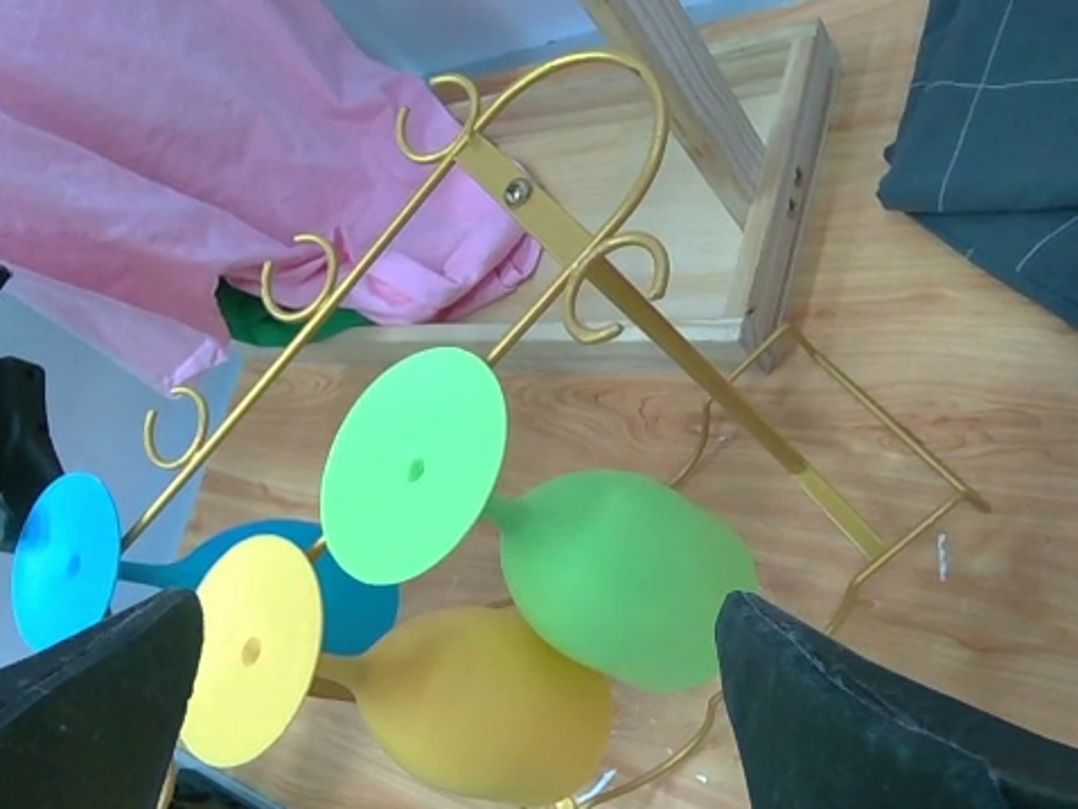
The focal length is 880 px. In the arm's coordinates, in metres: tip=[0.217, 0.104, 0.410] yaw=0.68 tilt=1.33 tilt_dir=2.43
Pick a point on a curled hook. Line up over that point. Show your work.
Curled hook: at (188, 390)
Spot straight below the gripper: (930, 788)
Offset right in the picture: about -0.171 m
Offset up in the picture: about 0.126 m
Picture right, in the arm's axes = (cos(yaw), sin(yaw)) = (cos(0.68), sin(0.68)) = (0.778, 0.629)
Picture up, in the arm's axes = (-sin(yaw), cos(yaw)) = (-0.629, 0.778)
Move = offset right * picture right + offset up * picture up = -0.171 * (0.778, 0.629) + 0.126 * (-0.629, 0.778) = (-0.212, -0.010) m
New position = tip + move = (0.217, 0.104) + (-0.212, -0.010) = (0.005, 0.094) m
Length of the move = sqrt((-0.212)^2 + (-0.010)^2) = 0.212 m
Already lined up (within 0.02 m)? 0.212 >= 0.02, so no
